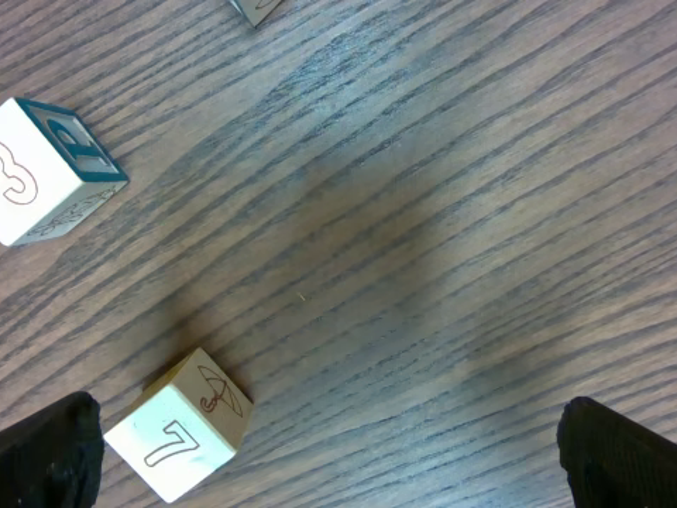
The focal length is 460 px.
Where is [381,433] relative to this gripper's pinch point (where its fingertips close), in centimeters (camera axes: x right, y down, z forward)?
(1.6, 3.2, 7.4)

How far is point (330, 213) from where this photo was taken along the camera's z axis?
6.10 inches

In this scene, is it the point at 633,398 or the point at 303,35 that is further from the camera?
the point at 633,398

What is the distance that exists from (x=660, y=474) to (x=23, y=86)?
19.2 centimetres

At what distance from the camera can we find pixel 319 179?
153 millimetres

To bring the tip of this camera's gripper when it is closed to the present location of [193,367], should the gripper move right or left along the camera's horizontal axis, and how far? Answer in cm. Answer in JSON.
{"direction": "left", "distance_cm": 4.8}

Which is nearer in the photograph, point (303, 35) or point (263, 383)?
point (303, 35)

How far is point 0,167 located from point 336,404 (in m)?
0.128

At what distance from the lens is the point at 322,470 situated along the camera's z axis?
6.78 inches

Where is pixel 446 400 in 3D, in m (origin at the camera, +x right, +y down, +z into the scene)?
(0.039, 0.053, 0.167)

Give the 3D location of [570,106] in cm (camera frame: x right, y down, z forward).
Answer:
(7.6, -4.8, 14.8)

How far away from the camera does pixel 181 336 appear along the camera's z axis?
163 millimetres

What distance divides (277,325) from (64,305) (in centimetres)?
7.6

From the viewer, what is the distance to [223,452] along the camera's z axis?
13.8 centimetres

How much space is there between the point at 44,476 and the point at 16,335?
0.356 feet

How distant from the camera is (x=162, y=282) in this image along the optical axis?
16.0 cm

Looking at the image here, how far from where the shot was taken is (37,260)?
15.9 centimetres

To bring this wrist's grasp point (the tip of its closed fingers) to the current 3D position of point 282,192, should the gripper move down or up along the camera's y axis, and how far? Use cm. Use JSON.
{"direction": "up", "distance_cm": 5.5}

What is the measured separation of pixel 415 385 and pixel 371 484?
0.142 ft

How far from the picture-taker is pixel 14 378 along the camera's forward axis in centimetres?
16.7

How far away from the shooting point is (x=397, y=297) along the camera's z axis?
16.0cm

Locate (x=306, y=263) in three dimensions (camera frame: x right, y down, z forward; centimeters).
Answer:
(-1.1, 0.3, 15.8)

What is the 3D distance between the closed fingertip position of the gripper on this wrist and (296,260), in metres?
0.072

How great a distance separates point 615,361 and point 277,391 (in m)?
0.123
